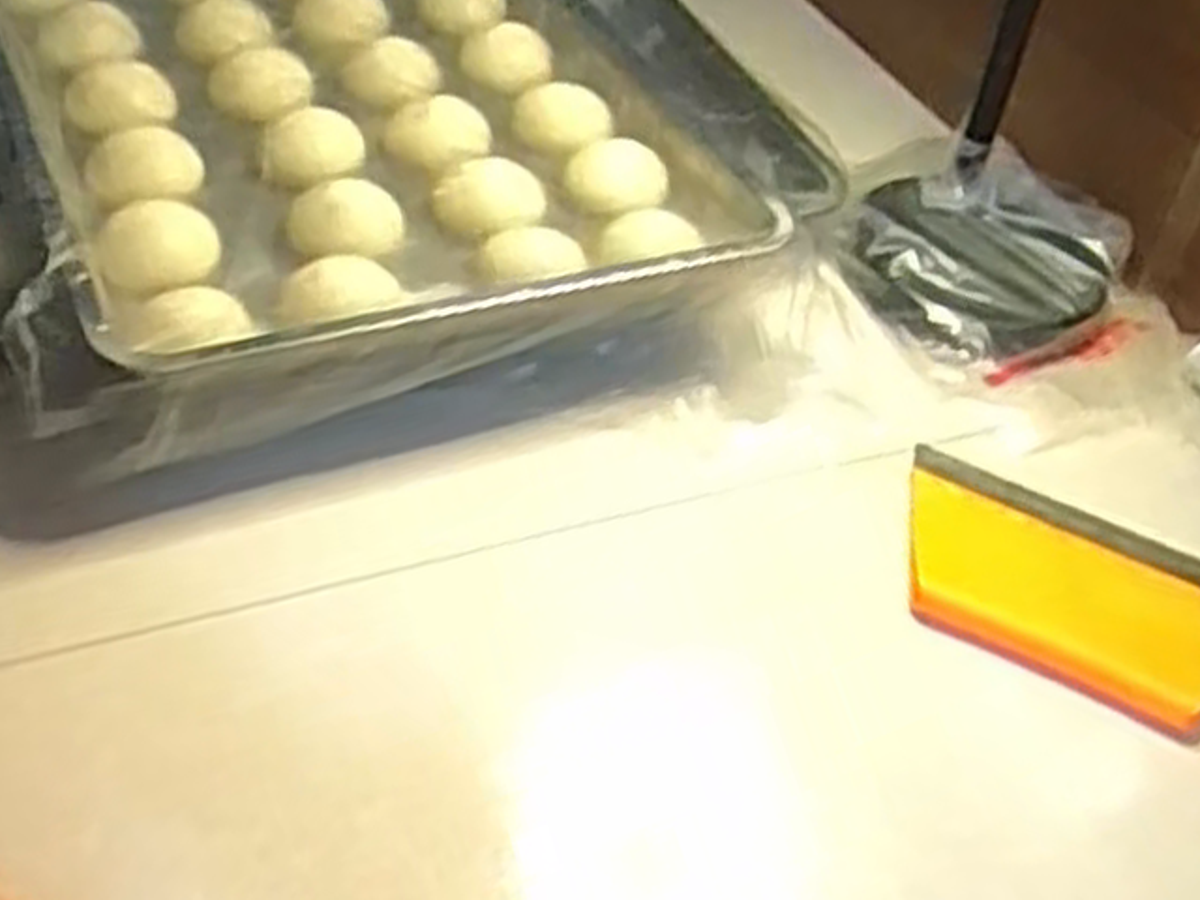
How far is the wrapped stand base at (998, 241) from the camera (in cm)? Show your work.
Edge pixels: (829, 247), (1130, 247)
Actual size ≈ 19.2 cm
Size in pixels = 1130 - 829 = 301 px
Focal length ≈ 1470 px
Depth = focal length * actual size / size in pixels = 1470 * 19.2 / 301 = 93.8 cm
